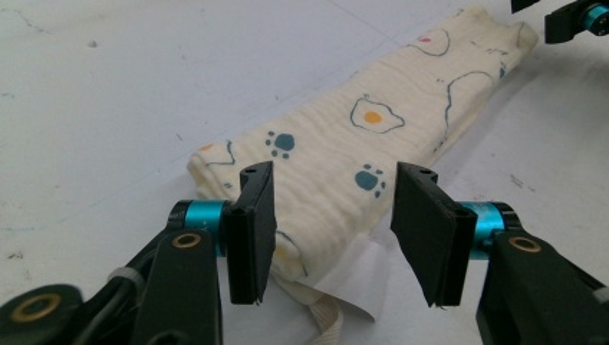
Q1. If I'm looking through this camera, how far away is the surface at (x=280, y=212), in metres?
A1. About 0.122 m.

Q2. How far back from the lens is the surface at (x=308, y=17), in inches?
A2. About 10.4 in.

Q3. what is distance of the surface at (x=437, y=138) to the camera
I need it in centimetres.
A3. About 16.7 cm.

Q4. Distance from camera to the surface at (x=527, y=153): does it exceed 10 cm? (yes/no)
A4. Yes.

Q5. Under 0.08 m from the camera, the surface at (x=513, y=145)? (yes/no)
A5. No.

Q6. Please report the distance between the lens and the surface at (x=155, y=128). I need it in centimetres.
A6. About 17.2 cm.

